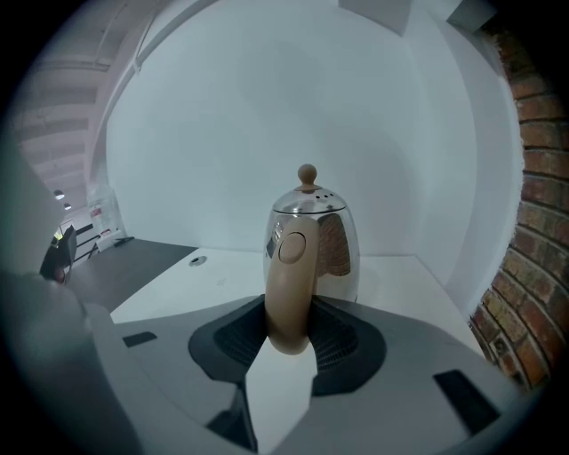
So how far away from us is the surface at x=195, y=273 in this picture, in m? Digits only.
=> 0.34
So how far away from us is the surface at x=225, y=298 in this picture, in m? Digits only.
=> 0.26
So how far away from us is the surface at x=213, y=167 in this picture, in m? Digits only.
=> 0.37
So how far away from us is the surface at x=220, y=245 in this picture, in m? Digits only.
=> 0.47
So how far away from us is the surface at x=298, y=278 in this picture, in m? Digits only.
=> 0.09
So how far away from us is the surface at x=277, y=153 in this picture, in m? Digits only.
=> 0.31
